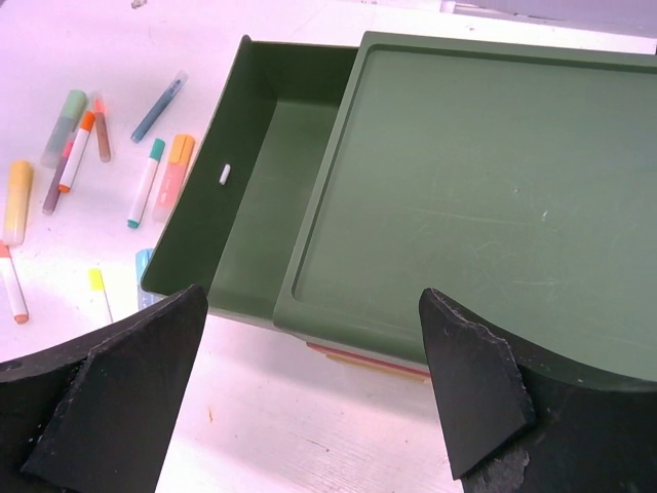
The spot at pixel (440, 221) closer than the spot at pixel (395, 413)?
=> Yep
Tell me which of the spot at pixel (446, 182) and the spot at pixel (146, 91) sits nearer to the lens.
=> The spot at pixel (446, 182)
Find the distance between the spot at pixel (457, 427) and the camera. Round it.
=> 11 cm
